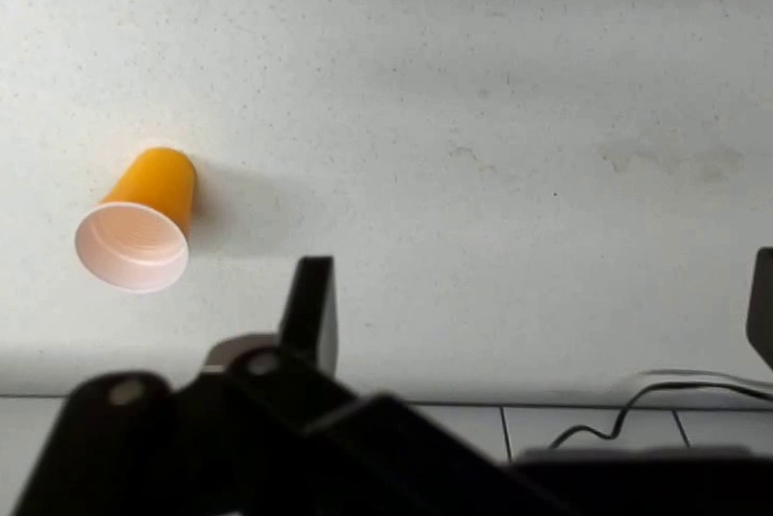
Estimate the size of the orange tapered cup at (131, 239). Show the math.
Real size ≈ 12.1 cm
Edge pixels: (127, 290), (140, 154)
Apparent size = √((140 - 127)² + (290 - 154)²) = 137 px
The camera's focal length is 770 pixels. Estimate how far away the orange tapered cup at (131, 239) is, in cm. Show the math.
Distance from the camera = focal length × real size / apparent size = 770 × 12.1 / 137 = 68.0 cm
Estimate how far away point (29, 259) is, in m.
0.769
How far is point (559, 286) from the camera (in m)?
0.800
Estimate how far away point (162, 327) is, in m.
0.821
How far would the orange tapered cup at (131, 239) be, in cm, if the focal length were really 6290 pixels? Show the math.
Distance from the camera = focal length × real size / apparent size = 6290 × 12.1 / 137 = 555.5 cm
